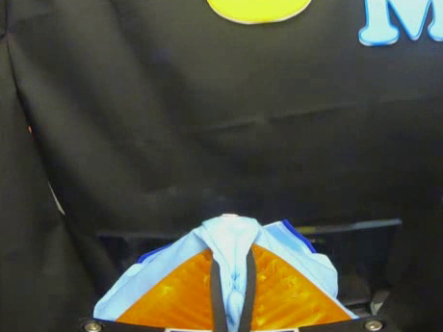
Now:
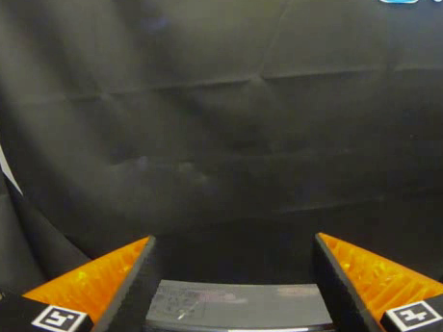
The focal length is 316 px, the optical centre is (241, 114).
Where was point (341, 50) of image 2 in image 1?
[324, 83]
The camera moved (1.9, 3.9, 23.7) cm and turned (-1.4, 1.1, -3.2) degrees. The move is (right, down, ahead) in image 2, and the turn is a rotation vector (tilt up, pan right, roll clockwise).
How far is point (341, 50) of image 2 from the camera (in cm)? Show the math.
Match in image 1: (324, 83)
Lens distortion: too large to triangulate
Depth by eye ≈ 57.6 cm
